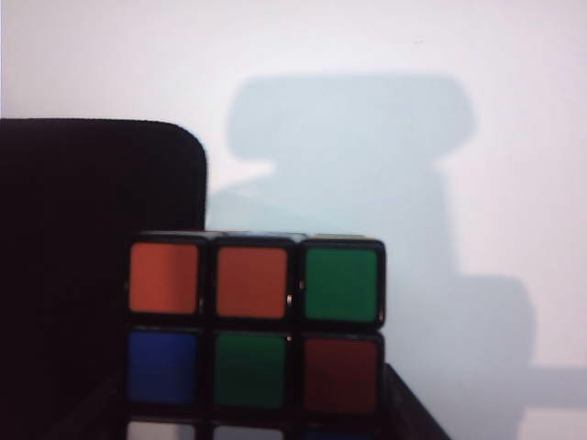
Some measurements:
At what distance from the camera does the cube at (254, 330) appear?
3.5 inches

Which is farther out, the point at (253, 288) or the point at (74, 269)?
the point at (74, 269)

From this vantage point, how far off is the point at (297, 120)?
5.9 inches

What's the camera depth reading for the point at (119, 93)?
6.0 inches

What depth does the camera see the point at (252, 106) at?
5.9 inches

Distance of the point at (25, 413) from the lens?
5.9 inches

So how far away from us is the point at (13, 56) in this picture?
6.1 inches

